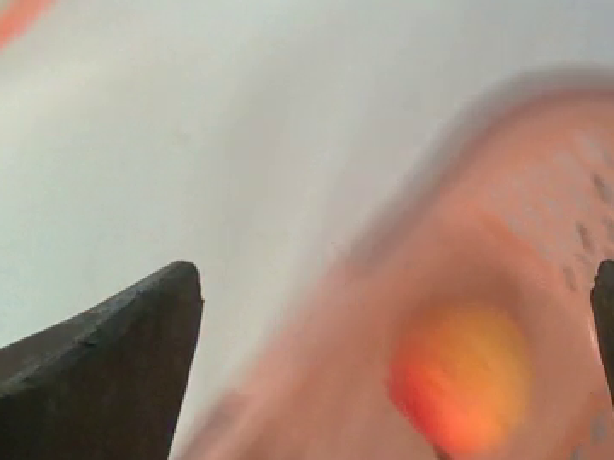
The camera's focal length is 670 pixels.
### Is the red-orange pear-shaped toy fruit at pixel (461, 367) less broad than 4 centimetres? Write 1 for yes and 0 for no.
0

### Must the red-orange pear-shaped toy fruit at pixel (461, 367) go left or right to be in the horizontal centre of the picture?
left

